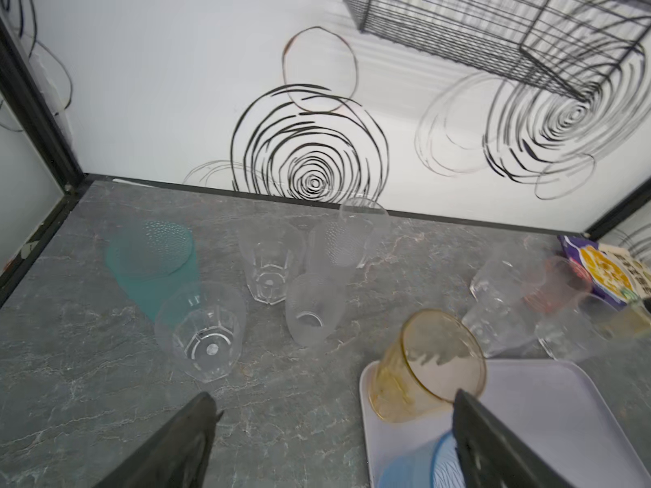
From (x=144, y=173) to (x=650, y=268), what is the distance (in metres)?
1.118

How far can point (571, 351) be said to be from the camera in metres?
0.433

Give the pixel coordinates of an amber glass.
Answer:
[429,364]

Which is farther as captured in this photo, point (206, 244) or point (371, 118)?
point (371, 118)

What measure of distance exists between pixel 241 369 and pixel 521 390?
400 millimetres

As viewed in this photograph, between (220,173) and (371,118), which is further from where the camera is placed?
(220,173)

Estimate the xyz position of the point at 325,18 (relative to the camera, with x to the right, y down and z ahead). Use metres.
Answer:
(0.001, -0.299, 0.393)

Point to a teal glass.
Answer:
[154, 266]

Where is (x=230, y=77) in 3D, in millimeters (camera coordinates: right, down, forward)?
(-149, -247, 442)

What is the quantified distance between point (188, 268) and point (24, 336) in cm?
21.3

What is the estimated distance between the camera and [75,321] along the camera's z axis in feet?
1.121

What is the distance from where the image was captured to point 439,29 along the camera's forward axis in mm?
380

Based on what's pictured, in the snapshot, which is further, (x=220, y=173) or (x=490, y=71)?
(x=220, y=173)

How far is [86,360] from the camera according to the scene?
1.043 ft

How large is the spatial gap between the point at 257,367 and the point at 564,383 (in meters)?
0.466

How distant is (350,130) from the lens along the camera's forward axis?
1.669 ft

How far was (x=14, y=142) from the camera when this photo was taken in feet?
1.374

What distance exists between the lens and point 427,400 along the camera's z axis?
0.230m

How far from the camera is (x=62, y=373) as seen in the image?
0.306 metres
